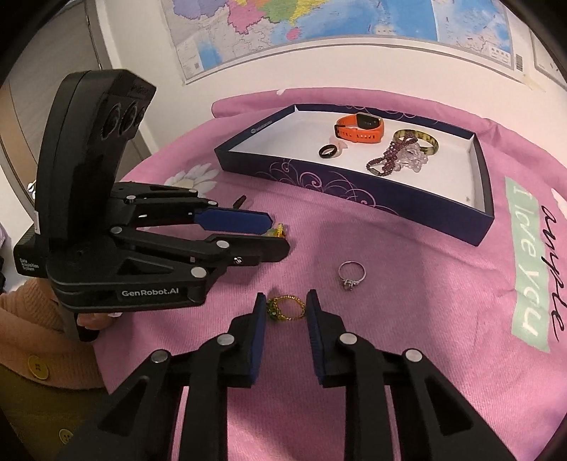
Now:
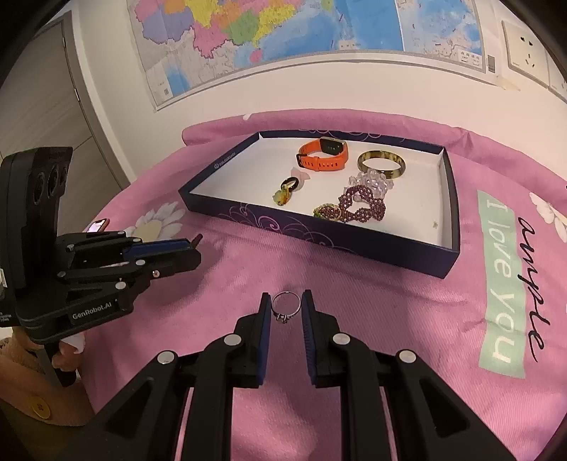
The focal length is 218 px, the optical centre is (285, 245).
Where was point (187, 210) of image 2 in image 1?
[222, 170]
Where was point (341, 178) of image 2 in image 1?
[378, 149]
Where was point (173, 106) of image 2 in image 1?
[203, 80]
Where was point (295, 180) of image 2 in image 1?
[333, 147]
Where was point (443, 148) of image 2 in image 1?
[474, 134]
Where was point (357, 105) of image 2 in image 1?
[392, 88]
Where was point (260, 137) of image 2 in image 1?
[296, 110]
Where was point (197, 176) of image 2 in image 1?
[234, 138]
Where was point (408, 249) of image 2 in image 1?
[448, 210]
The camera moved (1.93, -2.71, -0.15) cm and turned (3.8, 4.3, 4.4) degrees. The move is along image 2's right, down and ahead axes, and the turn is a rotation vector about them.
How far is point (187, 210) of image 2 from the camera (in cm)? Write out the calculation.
Match in image 1: (222, 170)
Lens distortion: too large to triangulate
Estimated depth ≈ 26.6 cm
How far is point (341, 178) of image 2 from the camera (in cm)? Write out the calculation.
Match in image 1: (378, 149)
Lens distortion: too large to triangulate
Estimated depth ≈ 23.8 cm
